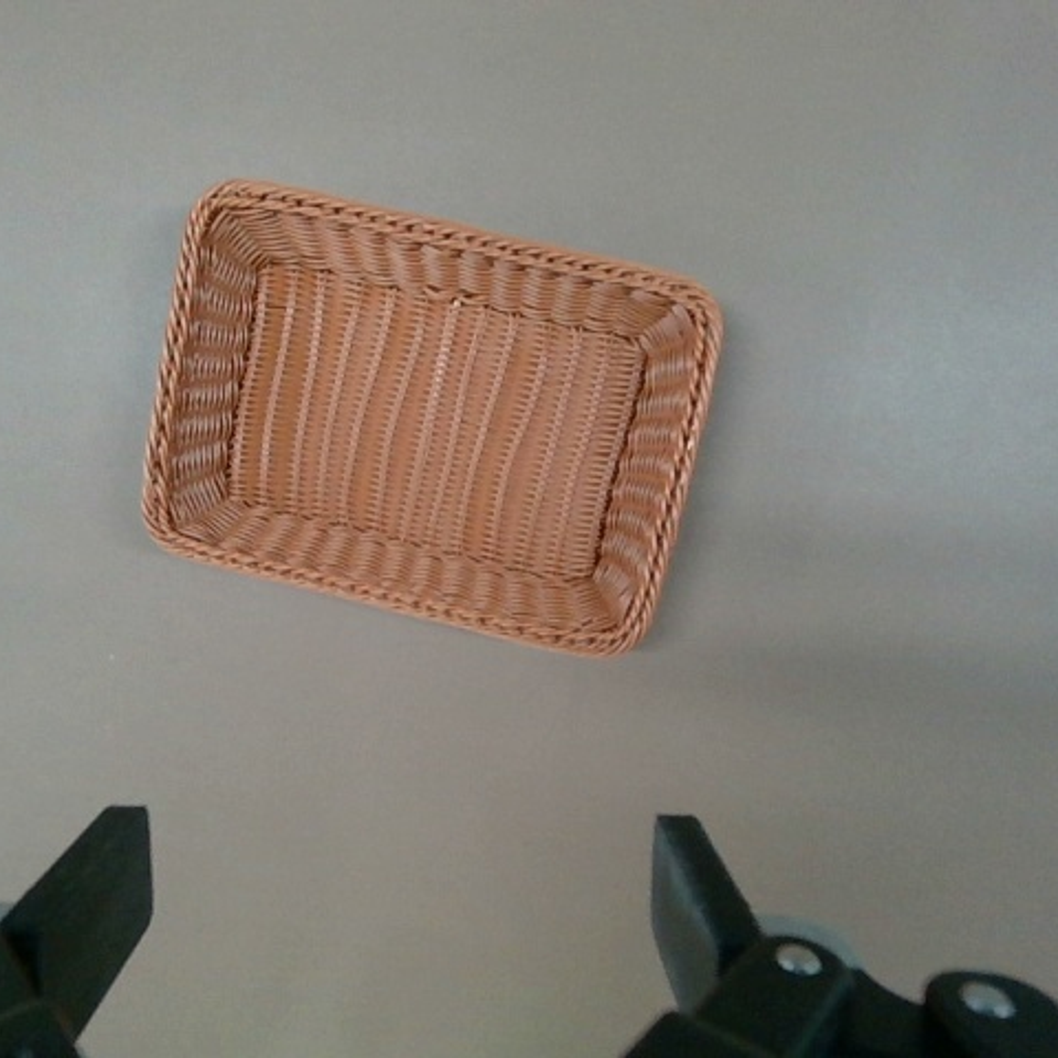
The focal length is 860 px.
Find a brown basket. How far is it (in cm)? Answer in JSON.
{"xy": [199, 400], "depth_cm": 57.8}
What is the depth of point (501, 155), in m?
0.577
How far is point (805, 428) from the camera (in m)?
0.585
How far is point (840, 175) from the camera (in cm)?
56.2
